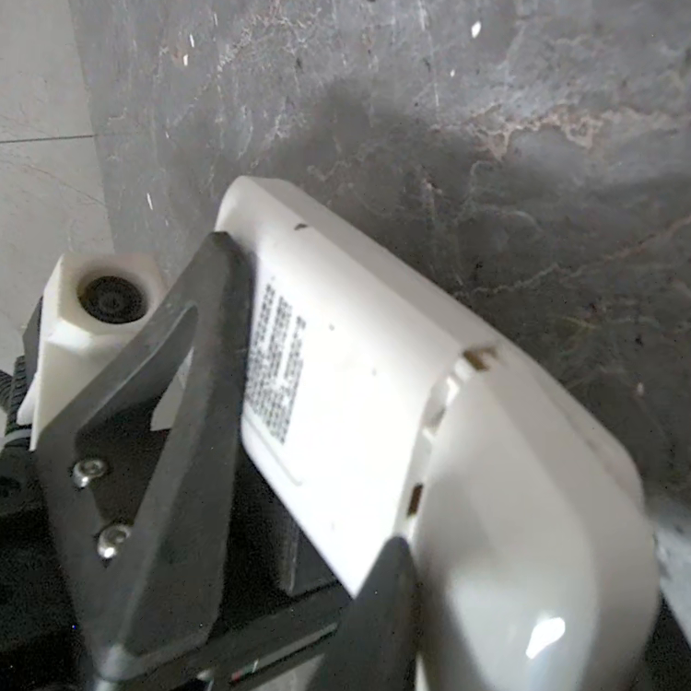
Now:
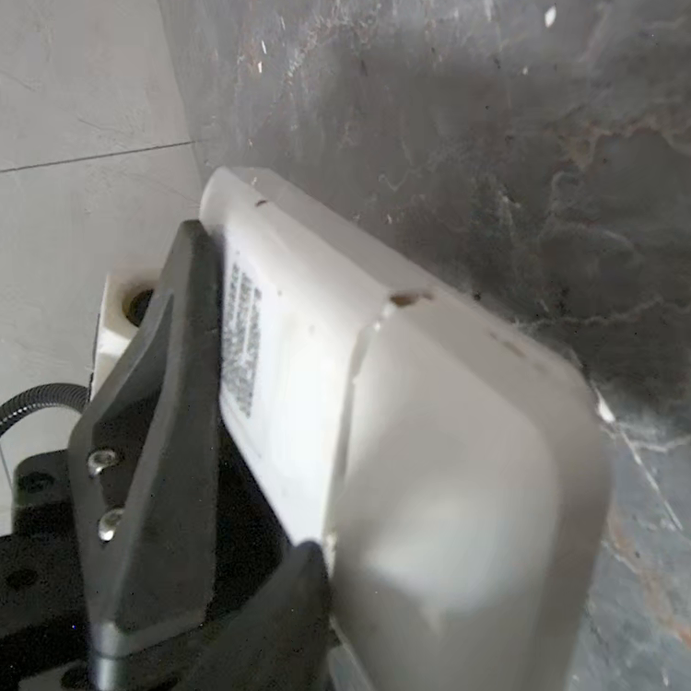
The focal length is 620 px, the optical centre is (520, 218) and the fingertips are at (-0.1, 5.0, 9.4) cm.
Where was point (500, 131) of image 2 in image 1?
[427, 125]
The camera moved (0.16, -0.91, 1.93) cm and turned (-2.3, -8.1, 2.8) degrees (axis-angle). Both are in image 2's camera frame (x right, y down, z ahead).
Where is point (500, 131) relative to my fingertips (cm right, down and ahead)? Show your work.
In image 1: (427, 125)
Lens distortion: small
With the camera's turn undone = (427, 125) rotated by (2.3, 8.1, -2.8) degrees = (510, 103)
Shift in y = 103 - 131 = -28 px
Pixels from centre = 103 - 218 = -115 px
Depth = (focal length * move down - pixels from centre * move ahead) / shift = (620 * (-0.91) - (-115) * 1.93) / (-28) = (-564.2 - (-221.95)) / (-28) = -342.25 / (-28) = 12.2 cm
Right of the camera = (x - centre x) * depth / focal length = (500 - 520) * 12.2 / 620 = -0.4 cm
Down from the camera = (y - centre y) * depth / focal length = (131 - 218) * 12.2 / 620 = -1.7 cm
Offset = (right, down, depth) - fingertips = (-0.4, -1.7, 12.2) - (-0.1, 5.0, 9.4) = (-0.3, -6.7, 2.8) cm
Between the fingers? no
